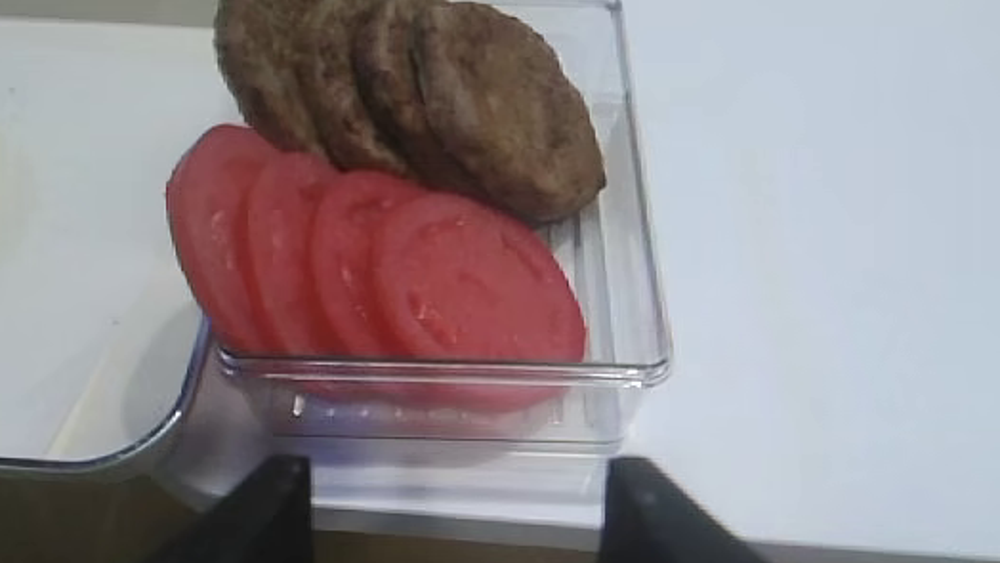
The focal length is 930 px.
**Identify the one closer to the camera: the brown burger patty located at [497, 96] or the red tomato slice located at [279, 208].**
The red tomato slice.

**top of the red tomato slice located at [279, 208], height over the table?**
Approx. 6.4 cm.

